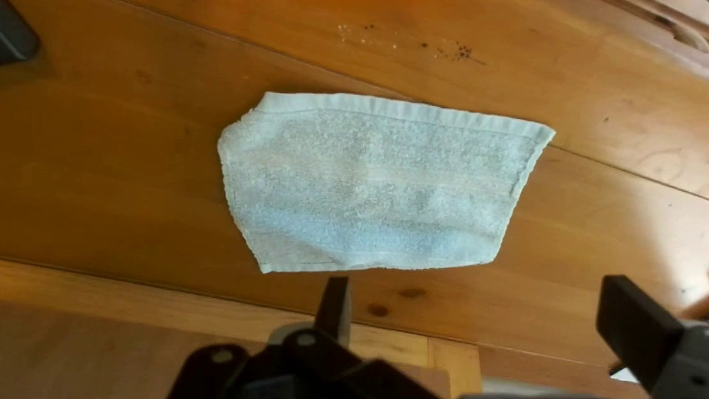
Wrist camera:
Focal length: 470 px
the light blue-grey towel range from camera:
379mm.
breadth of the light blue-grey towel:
244mm.
